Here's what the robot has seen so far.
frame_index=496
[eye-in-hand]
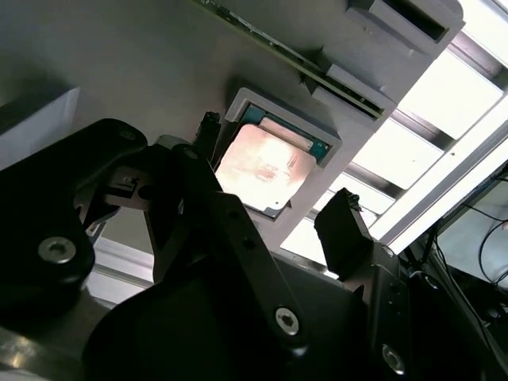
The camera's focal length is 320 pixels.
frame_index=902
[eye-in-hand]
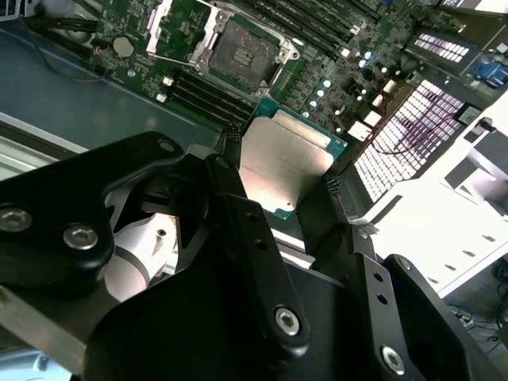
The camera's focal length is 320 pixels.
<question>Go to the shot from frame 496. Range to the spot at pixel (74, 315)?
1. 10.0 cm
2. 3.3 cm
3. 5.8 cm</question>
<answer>3.</answer>
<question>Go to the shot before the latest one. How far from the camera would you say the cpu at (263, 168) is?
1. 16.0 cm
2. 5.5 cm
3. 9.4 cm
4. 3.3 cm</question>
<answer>1.</answer>
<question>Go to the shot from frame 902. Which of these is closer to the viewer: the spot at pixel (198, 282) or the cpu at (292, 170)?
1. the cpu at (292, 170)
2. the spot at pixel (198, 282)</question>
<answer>2.</answer>
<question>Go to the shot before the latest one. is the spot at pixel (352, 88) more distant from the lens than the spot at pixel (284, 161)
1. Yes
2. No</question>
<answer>2.</answer>
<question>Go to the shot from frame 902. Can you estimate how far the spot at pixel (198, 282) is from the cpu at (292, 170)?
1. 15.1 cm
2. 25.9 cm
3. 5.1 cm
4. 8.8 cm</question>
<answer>4.</answer>
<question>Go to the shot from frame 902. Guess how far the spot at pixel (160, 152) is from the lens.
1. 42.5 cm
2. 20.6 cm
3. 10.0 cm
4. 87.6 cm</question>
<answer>3.</answer>
